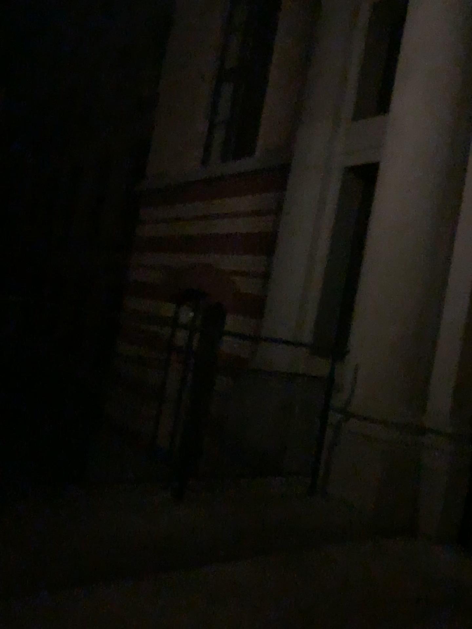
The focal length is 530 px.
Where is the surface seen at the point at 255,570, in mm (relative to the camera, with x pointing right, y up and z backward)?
(102, -1308, -2643)

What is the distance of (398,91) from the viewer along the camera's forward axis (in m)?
3.94

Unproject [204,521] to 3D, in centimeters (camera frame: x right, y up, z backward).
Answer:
(-17, -114, -283)

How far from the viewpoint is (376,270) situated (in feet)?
12.8

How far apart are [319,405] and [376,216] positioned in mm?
1456

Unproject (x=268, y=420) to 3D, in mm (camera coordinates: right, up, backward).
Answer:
(213, -731, -3445)

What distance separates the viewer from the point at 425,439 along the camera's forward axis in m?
3.62

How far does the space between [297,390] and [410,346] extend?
88cm

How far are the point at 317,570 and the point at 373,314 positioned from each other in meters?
1.82

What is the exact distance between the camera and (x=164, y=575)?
244 cm

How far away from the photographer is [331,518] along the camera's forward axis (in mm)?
3291

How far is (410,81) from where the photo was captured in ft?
12.8

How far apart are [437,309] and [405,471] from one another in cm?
117

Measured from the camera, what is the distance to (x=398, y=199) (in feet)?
12.5

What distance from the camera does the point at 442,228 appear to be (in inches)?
149

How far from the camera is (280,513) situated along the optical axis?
3.17 meters
